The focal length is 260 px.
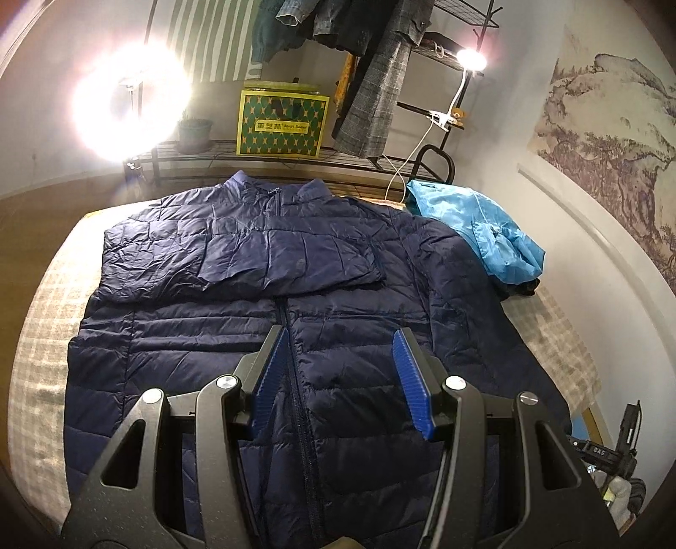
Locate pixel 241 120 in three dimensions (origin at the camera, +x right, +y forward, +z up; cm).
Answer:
(-35.2, 78.8, 53.5)

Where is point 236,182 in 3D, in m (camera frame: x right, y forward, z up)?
(-0.215, 0.501, 0.182)

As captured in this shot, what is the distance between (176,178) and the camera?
3.354 ft

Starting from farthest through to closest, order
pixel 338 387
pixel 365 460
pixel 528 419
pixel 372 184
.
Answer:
pixel 372 184, pixel 338 387, pixel 365 460, pixel 528 419

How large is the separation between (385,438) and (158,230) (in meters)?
0.46

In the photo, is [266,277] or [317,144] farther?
[317,144]

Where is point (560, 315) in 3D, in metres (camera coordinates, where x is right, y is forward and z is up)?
(0.561, 0.472, -0.120)

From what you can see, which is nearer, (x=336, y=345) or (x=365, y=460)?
(x=365, y=460)

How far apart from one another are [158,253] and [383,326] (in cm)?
35.3

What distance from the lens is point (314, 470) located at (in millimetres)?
169

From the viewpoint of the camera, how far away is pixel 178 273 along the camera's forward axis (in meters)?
0.31

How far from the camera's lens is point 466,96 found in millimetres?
1283

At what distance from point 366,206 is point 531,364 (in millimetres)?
433

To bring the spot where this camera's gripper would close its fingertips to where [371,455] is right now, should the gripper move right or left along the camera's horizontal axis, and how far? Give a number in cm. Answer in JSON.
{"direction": "right", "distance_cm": 3.1}

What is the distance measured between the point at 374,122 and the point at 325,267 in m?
0.69

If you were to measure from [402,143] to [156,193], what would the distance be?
143.3 cm

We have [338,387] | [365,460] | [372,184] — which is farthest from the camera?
[372,184]

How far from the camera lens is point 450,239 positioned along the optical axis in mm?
439

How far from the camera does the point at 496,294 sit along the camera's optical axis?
42.5 centimetres

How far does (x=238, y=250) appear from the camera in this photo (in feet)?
1.24

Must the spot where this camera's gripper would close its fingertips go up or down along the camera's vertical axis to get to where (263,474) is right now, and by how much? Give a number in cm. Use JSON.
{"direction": "down", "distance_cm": 13.2}

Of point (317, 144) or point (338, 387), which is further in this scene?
point (317, 144)

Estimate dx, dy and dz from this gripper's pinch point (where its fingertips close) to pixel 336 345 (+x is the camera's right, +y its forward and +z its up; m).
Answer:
(-0.001, 0.163, -0.054)

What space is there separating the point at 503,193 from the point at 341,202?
1.18 metres

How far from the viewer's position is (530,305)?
1.502 ft

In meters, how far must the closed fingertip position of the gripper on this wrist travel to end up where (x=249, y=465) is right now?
0.15

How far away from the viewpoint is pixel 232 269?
341mm
